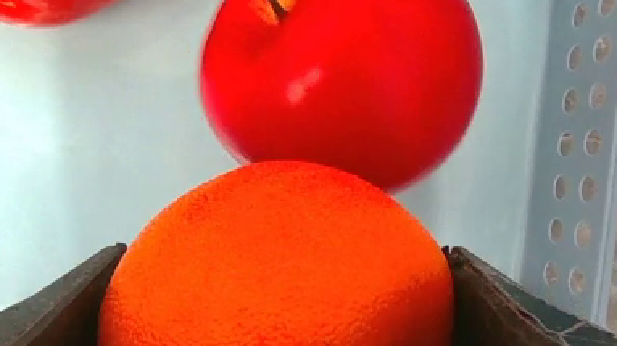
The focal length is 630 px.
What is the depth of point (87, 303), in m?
0.110
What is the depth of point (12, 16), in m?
0.190
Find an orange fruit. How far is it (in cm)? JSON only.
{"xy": [277, 317], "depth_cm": 9.8}
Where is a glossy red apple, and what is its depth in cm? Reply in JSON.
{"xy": [342, 61], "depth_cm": 15.1}
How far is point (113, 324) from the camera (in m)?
0.106
